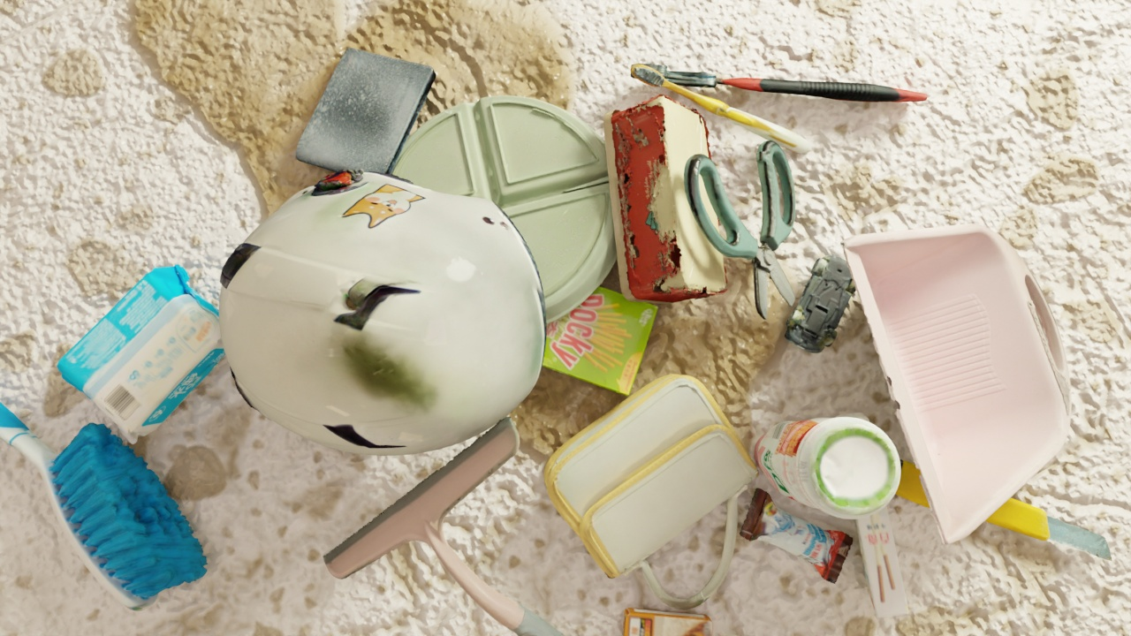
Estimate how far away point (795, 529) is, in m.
0.68
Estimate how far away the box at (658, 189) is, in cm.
69.3
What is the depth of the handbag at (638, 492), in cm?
69.4
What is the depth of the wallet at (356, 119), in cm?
73.6
